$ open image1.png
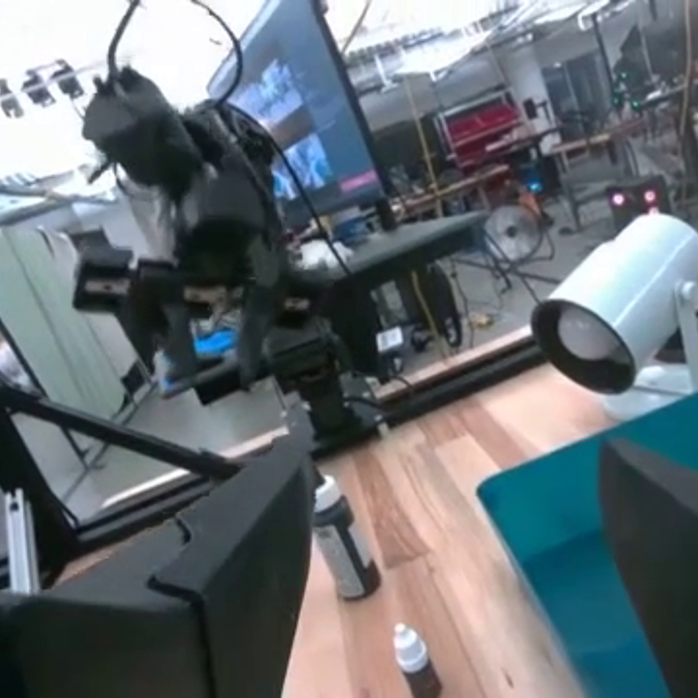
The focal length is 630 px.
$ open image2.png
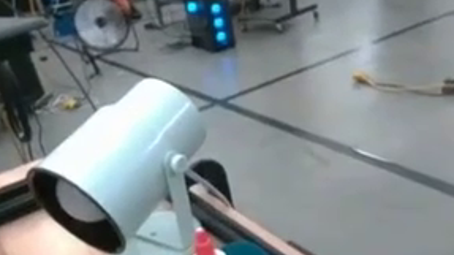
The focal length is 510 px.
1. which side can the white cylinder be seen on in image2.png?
Left.
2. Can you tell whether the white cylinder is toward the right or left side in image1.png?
Right.
